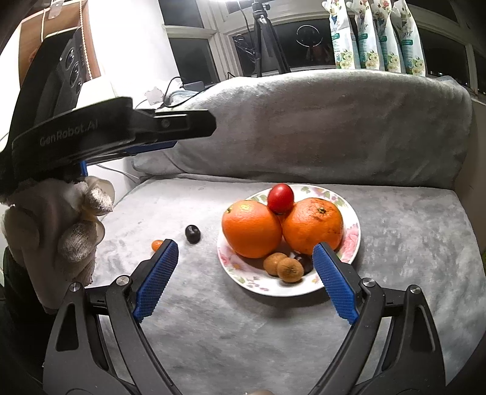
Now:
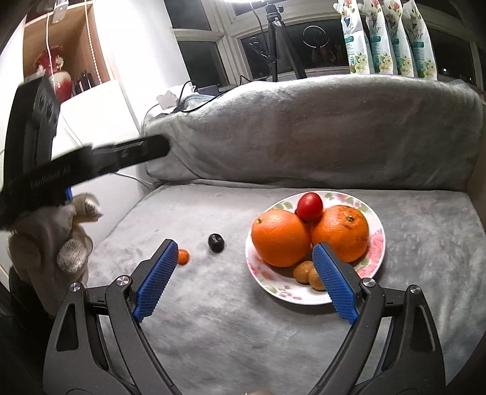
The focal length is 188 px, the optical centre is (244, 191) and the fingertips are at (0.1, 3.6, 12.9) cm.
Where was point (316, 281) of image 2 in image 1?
[284, 273]
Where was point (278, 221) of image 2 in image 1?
[246, 211]
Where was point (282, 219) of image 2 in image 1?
[251, 209]
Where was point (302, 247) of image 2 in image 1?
[272, 238]
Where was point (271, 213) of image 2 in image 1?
[240, 203]
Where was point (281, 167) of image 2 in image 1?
[260, 161]
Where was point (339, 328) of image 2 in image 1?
[310, 323]
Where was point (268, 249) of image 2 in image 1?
[237, 239]
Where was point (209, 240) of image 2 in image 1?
[186, 231]
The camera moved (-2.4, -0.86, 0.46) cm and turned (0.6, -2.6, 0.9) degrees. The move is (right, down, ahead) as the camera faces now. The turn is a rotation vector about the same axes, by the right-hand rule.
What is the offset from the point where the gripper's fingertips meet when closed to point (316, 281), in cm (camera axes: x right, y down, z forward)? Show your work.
Same point in image 1: (284, 273)
Lens distortion: too large to triangulate
Depth ≈ 16.2 cm
Right of the camera ≈ 7.3 cm
Down from the camera ≈ 9.0 cm
From the fingertips = (right, down, depth) − fingertips = (7.3, 9.0, 16.2) − (0.1, 3.6, 12.9) = (7.2, 5.4, 3.3) cm
Between the fingers? no
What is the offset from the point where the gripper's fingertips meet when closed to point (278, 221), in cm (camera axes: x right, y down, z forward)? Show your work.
Same point in image 1: (246, 211)
Lens distortion: small
Corrected for the turn = (246, 211) rotated by (-0.6, 2.6, -0.9) degrees = (255, 213)
Disparity in x = 255 − 278 = -23 px
Pixels from centre = 255 − 244 = 11 px
Depth = (focal length × move right − pixels from centre × move ahead) ÷ disparity = (188 × (-2.4) − 11 × 0.46) ÷ (-23) = (-451.2 − 5.06) ÷ (-23) = -456.26 ÷ (-23) = 19.8 cm
Right of the camera = (x − centre x) × depth ÷ focal length = (278 − 244) × 19.8 ÷ 188 = 3.6 cm
Down from the camera = (y − centre y) × depth ÷ focal length = (221 − 191) × 19.8 ÷ 188 = 3.2 cm
From the fingertips = (right, down, depth) − fingertips = (3.6, 3.2, 19.8) − (0.1, 3.6, 12.9) = (3.5, -0.4, 6.9) cm
Between the fingers? no
